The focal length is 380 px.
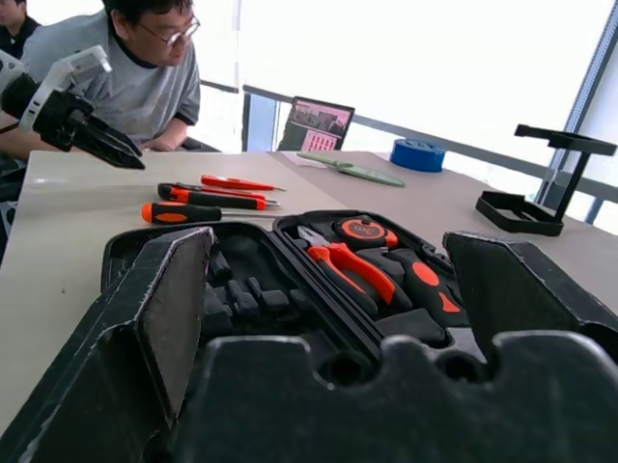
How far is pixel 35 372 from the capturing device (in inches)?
8.85

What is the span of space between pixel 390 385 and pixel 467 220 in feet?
1.97

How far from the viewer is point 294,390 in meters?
0.05

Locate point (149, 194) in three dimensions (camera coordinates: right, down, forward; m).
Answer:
(-0.204, -0.046, 0.505)

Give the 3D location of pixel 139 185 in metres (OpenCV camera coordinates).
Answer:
(-0.229, -0.061, 0.532)

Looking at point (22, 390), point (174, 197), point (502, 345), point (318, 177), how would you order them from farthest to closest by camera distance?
point (318, 177) > point (174, 197) > point (22, 390) > point (502, 345)

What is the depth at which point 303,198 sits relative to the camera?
1.922ft

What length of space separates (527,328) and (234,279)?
0.26 metres

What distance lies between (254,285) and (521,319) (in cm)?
23.7

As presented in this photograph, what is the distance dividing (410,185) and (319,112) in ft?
1.86

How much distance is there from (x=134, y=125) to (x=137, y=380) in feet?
3.17

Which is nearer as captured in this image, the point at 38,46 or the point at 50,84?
the point at 50,84

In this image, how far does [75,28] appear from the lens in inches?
31.81

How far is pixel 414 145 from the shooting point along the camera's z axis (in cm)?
85.5

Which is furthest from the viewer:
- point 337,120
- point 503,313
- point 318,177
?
point 337,120

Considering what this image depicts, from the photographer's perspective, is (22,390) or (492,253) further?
(22,390)

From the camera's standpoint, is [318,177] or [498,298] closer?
[498,298]

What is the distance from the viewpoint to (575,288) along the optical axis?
0.06m

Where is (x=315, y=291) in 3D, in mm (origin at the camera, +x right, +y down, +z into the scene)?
(9, 47, 286)

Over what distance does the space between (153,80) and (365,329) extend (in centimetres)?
86.6

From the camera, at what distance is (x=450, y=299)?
0.992 feet

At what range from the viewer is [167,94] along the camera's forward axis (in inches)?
36.52

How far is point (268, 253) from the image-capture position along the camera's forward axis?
339mm
